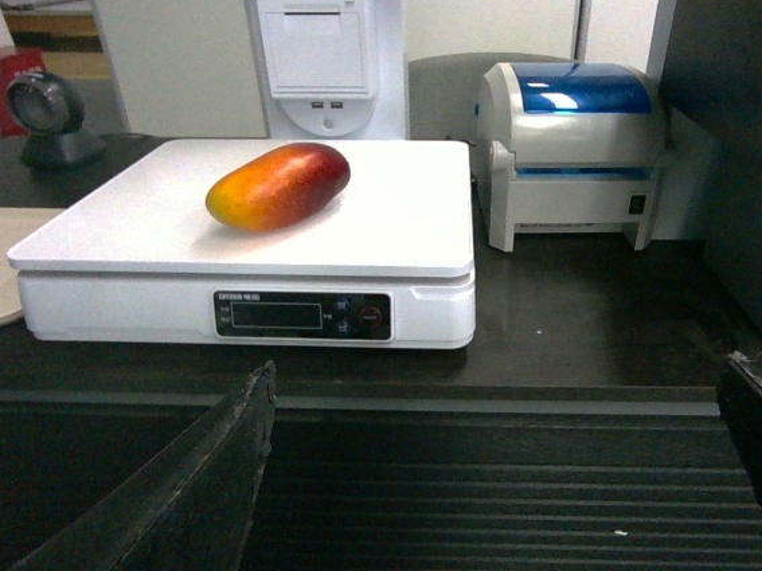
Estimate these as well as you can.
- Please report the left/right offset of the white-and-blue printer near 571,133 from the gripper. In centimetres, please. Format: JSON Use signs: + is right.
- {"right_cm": 10.8}
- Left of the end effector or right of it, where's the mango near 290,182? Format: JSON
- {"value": "left"}
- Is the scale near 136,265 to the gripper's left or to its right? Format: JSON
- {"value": "left"}
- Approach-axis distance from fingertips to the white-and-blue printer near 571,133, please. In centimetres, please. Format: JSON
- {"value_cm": 42.8}
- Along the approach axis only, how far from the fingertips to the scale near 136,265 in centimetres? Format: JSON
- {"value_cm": 25.4}
